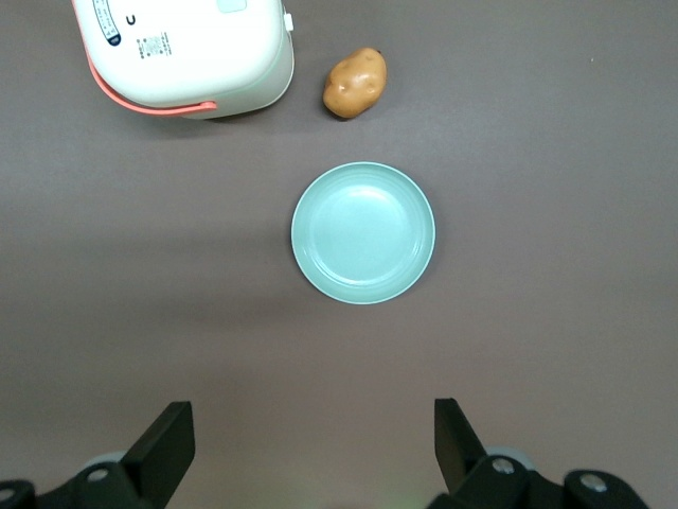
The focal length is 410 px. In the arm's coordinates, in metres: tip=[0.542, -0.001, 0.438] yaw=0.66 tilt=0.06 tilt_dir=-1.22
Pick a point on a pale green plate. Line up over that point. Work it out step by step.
Pale green plate: at (363, 232)
Spot straight below the gripper: (344, 235)
Offset right in the picture ≈ 0.029 m
Offset up in the picture ≈ 0.003 m
Picture right, in the arm's axes = (cos(yaw), sin(yaw)) = (cos(0.66), sin(0.66)) = (0.790, 0.613)
Picture up, in the arm's axes = (-sin(yaw), cos(yaw)) = (-0.613, 0.790)
Move = offset right × picture right + offset up × picture up = 0.029 × (0.790, 0.613) + 0.003 × (-0.613, 0.790) = (0.021, 0.020) m
New position = tip + move = (0.542, -0.001) + (0.021, 0.020) = (0.563, 0.019) m
Length of the move = √(0.021² + 0.020²) = 0.029 m
Lined up to begin with (within 0.02 m)? 0.029 ≥ 0.02, so no
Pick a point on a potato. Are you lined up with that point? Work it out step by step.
Potato: at (356, 83)
Spot straight below the gripper: (344, 235)
Offset right in the picture ≈ 0.021 m
Offset up in the picture ≈ 0.194 m
Picture right, in the arm's axes = (cos(yaw), sin(yaw)) = (cos(0.66), sin(0.66)) = (0.790, 0.613)
Picture up, in the arm's axes = (-sin(yaw), cos(yaw)) = (-0.613, 0.790)
Move = offset right × picture right + offset up × picture up = 0.021 × (0.790, 0.613) + 0.194 × (-0.613, 0.790) = (-0.102, 0.166) m
New position = tip + move = (0.542, -0.001) + (-0.102, 0.166) = (0.440, 0.165) m
Length of the move = √((-0.102)² + 0.166²) = 0.195 m
Lined up (within 0.02 m)? 0.195 ≥ 0.02, so no
